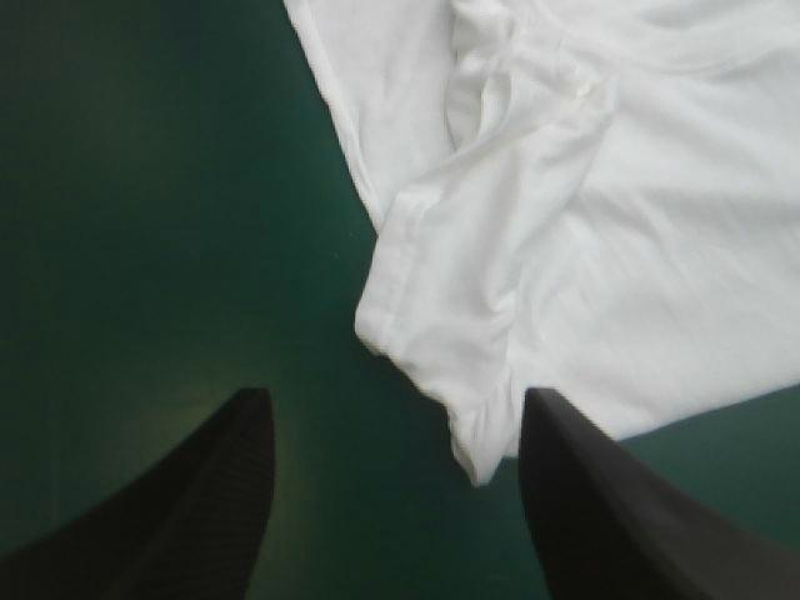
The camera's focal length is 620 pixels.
tcp to the white cloth at pixel (595,246) along the approach axis, how far
In cm, please. Answer in JSON.
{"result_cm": 18.2}
Where does the white cloth at pixel (595,246) sit laterally compared with the fingertips in cm? Answer in JSON. Use signs: + is right.
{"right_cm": 9.7}
